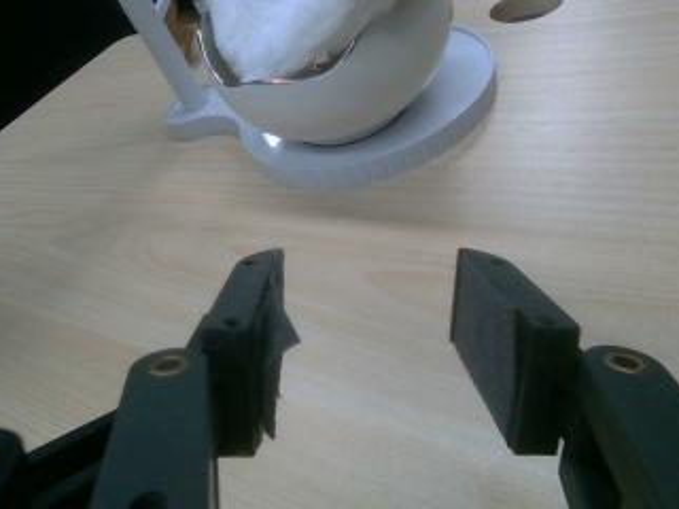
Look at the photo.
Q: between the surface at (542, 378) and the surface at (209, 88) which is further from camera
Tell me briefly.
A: The surface at (209, 88), by depth.
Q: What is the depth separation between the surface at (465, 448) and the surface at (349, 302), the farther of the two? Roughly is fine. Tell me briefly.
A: Close to 55 mm.
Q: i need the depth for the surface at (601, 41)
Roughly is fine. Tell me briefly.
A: 276 mm or so.
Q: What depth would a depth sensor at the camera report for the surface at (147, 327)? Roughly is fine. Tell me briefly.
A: I'd say 233 mm.
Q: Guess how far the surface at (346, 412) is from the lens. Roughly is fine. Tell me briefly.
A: Roughly 170 mm.
